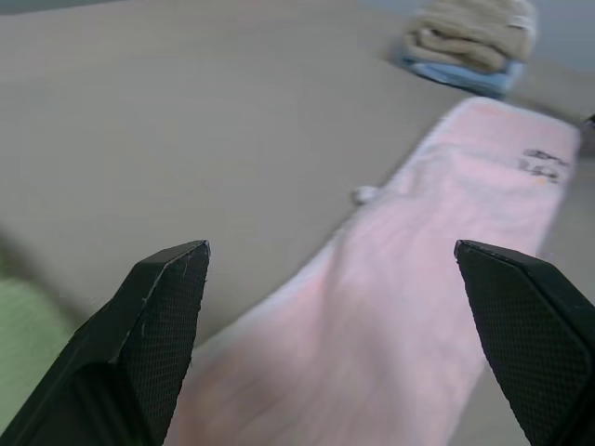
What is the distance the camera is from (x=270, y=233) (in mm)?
244

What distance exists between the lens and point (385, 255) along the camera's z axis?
9.19 inches

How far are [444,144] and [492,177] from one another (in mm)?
57

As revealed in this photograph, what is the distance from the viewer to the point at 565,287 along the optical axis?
2.74 inches

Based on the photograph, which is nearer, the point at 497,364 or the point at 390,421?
the point at 497,364

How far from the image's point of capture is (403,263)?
23.0 centimetres

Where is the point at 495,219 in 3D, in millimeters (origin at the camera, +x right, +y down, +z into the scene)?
(148, -4, 274)

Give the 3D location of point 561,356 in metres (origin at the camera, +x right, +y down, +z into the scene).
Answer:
(0.046, 0.023, 0.063)

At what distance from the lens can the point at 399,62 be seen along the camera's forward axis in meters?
0.539

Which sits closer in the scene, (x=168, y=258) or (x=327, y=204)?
(x=168, y=258)

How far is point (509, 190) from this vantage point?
0.307 meters

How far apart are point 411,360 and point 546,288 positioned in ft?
0.417

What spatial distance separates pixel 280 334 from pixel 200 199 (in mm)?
121

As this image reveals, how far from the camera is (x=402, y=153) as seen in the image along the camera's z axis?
341mm

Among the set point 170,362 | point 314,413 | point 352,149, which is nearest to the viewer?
point 170,362

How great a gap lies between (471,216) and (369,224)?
81mm

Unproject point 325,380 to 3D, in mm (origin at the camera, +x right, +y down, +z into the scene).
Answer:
(13, 73, 172)

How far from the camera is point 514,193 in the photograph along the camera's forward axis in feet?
0.999

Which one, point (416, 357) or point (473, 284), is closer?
point (473, 284)

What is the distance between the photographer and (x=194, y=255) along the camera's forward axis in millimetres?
94

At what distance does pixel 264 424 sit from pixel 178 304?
4.05 inches

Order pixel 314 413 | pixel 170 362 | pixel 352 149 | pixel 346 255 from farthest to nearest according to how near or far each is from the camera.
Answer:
1. pixel 352 149
2. pixel 346 255
3. pixel 314 413
4. pixel 170 362

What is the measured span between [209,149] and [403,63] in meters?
0.368
